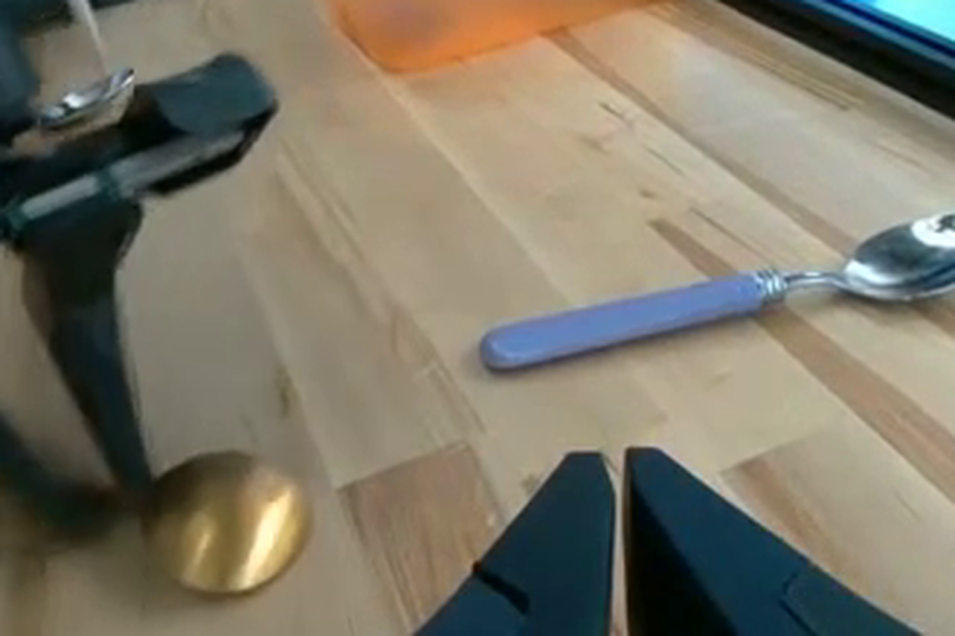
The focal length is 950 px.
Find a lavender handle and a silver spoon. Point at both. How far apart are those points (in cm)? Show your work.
Lavender handle: at (521, 344), depth ≈ 28.3 cm
Silver spoon: at (921, 257), depth ≈ 28.6 cm
Gap in the image plane ≈ 12.4 cm
Depth gap = 28.6 - 28.3 = 0.3 cm
Total distance = √(gap in the image plane² + depth gap²) = √(12.4² + 0.3²) = 12.4 cm
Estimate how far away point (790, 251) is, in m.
0.32
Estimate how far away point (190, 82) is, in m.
0.27
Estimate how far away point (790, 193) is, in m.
0.35
